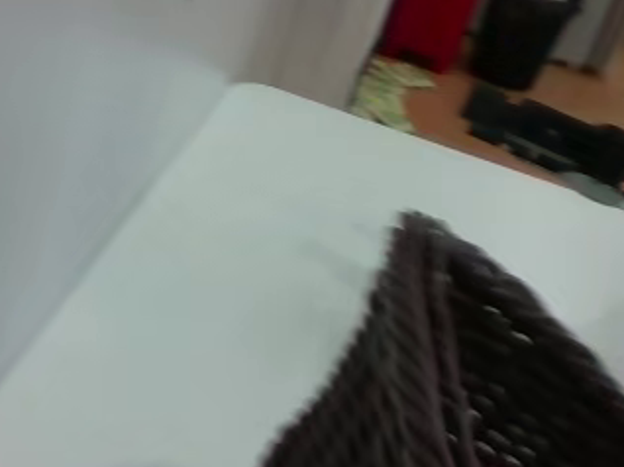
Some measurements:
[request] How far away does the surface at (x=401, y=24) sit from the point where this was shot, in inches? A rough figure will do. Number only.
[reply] 118
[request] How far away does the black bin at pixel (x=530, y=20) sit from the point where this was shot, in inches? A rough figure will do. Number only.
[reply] 118
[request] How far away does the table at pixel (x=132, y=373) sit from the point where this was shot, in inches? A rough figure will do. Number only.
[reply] 20
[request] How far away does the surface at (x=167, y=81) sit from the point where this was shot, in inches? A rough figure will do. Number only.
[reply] 23
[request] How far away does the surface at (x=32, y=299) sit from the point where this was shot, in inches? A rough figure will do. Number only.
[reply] 19
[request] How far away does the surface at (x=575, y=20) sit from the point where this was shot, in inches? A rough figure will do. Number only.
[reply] 122
